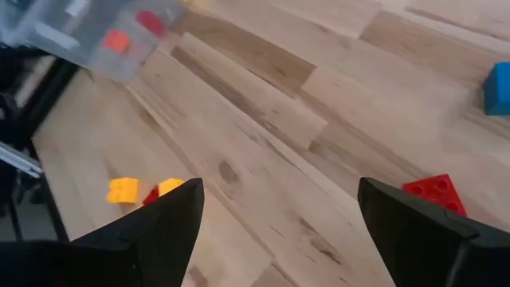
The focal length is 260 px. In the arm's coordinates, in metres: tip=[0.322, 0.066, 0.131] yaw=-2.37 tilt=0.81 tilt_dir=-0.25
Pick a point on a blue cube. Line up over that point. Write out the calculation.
Blue cube: pixel (496, 86)
Going straight down, the gripper lands at: (349, 207)
Offset right in the picture ~ 0.112 m
Offset up in the picture ~ 0.077 m
Picture right, in the arm's axes = (cos(yaw), sin(yaw)) = (cos(-2.37), sin(-2.37)) = (-0.717, -0.697)
Picture up, in the arm's axes = (-sin(yaw), cos(yaw)) = (0.697, -0.717)
Move = offset right * picture right + offset up * picture up = 0.112 * (-0.717, -0.697) + 0.077 * (0.697, -0.717) = (-0.027, -0.133) m
Goal = tip + move = (0.322, 0.066) + (-0.027, -0.133) = (0.295, -0.067) m
Distance to move = sqrt((-0.027)**2 + (-0.133)**2) = 0.136 m
Already lined up (within 0.02 m)? 0.136 >= 0.02, so no
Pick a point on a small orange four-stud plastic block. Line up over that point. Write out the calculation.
Small orange four-stud plastic block: pixel (123, 194)
Going straight down, the gripper lands at: (349, 207)
Offset right in the picture ~ -0.277 m
Offset up in the picture ~ 0.024 m
Picture right, in the arm's axes = (cos(yaw), sin(yaw)) = (cos(-2.37), sin(-2.37)) = (-0.717, -0.697)
Picture up, in the arm's axes = (-sin(yaw), cos(yaw)) = (0.697, -0.717)
Move = offset right * picture right + offset up * picture up = -0.277 * (-0.717, -0.697) + 0.024 * (0.697, -0.717) = (0.215, 0.176) m
Goal = tip + move = (0.322, 0.066) + (0.215, 0.176) = (0.537, 0.242) m
Distance to move = sqrt(0.215**2 + 0.176**2) = 0.278 m
Already lined up (within 0.02 m)? 0.278 >= 0.02, so no
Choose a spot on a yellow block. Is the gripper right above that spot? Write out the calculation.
Yellow block: pixel (167, 183)
Going straight down, the gripper lands at: (349, 207)
Offset right in the picture ~ -0.188 m
Offset up in the picture ~ 0.029 m
Picture right, in the arm's axes = (cos(yaw), sin(yaw)) = (cos(-2.37), sin(-2.37)) = (-0.717, -0.697)
Picture up, in the arm's axes = (-sin(yaw), cos(yaw)) = (0.697, -0.717)
Move = offset right * picture right + offset up * picture up = -0.188 * (-0.717, -0.697) + 0.029 * (0.697, -0.717) = (0.155, 0.110) m
Goal = tip + move = (0.322, 0.066) + (0.155, 0.110) = (0.477, 0.176) m
Distance to move = sqrt(0.155**2 + 0.110**2) = 0.190 m
Lined up (within 0.02 m)? 0.190 >= 0.02, so no
